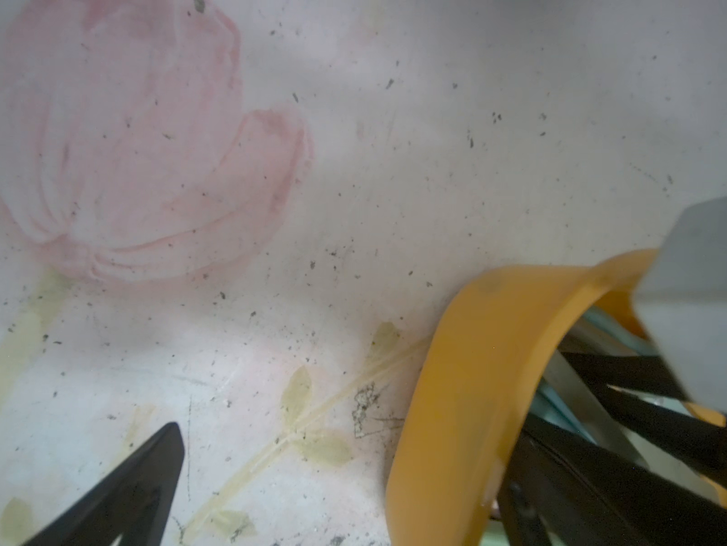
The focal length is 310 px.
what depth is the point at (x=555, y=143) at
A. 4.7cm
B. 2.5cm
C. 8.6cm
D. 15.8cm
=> D
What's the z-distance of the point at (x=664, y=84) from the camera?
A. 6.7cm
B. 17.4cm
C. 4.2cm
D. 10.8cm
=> B
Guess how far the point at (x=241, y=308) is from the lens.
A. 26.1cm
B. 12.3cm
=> B
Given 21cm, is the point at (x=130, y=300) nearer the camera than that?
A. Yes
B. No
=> A
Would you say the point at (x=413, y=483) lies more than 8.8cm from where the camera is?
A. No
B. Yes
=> B
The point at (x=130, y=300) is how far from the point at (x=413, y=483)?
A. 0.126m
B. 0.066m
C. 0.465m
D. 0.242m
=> A
